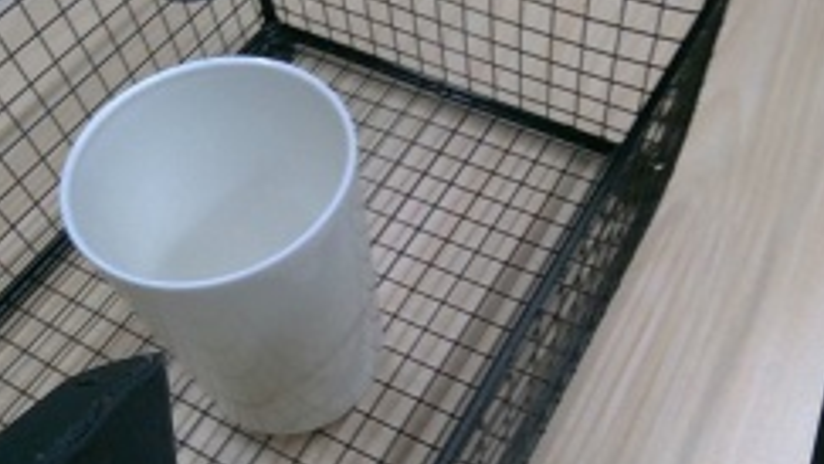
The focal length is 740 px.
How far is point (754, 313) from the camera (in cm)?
27.4
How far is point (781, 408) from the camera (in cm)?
25.5
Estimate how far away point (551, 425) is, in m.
0.26
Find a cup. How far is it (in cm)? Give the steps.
Position in the image: (208, 198)
Edge pixels: (193, 61), (242, 423)
Apparent size = √((242 - 193)² + (423 - 61)²) = 365 px
Real size ≈ 10.7 cm
Distance from the camera = focal length × real size / apparent size = 740 × 10.7 / 365 = 21.7 cm
